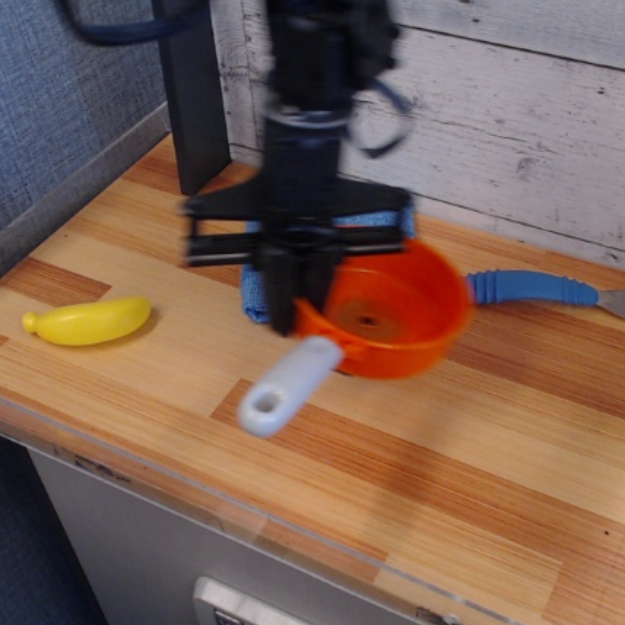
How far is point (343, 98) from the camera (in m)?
0.355
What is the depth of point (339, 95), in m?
0.350
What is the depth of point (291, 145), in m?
0.357
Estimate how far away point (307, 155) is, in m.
0.362
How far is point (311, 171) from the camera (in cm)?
36.7
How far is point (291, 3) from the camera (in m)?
0.345
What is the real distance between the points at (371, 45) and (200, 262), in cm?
11.8
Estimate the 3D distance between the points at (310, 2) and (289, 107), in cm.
4.2
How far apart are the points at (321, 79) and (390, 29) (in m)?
0.039
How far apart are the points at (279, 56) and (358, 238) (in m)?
0.092
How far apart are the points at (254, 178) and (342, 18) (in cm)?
8.7
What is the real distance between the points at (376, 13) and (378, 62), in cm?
2.2
